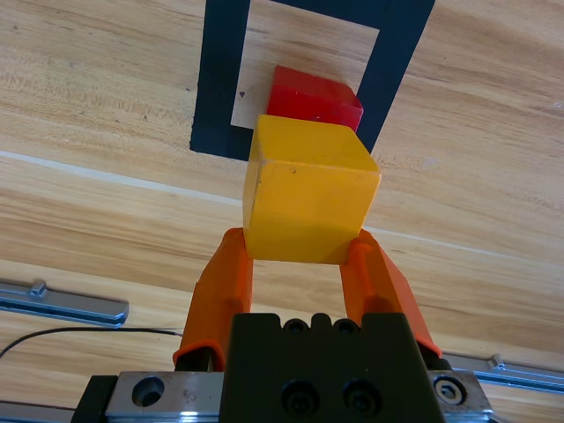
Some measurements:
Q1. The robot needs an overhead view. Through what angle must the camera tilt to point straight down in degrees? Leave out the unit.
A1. 33

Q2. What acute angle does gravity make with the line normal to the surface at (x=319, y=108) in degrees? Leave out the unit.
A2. 3

